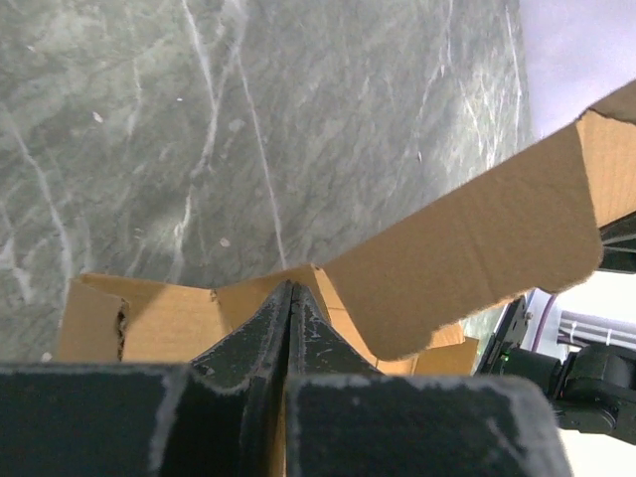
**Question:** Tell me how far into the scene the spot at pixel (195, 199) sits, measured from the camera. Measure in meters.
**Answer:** 0.19 meters.

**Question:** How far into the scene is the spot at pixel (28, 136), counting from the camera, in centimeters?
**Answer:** 14 centimeters.

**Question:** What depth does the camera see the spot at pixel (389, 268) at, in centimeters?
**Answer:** 12 centimeters.

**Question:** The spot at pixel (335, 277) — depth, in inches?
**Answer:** 5 inches.

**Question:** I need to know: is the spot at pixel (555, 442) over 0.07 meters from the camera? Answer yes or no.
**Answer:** No.

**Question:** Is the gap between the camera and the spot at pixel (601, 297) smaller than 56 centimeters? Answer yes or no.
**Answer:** No.

